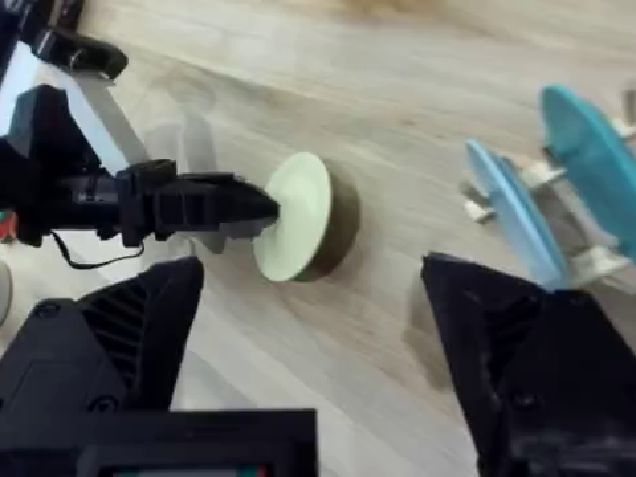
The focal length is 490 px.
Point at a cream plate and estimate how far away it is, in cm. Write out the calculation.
Position in the image: (286, 244)
Endpoints: (281, 279), (308, 152)
Span in pixels = sqrt((308 - 281)^2 + (279 - 152)^2) = 130 px
Actual span ≈ 11.2 cm
Depth = focal length * actual span / span in pixels = 490 * 11.2 / 130 = 42.2 cm
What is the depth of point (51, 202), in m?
0.425
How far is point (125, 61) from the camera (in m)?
0.493
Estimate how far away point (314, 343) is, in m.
0.418
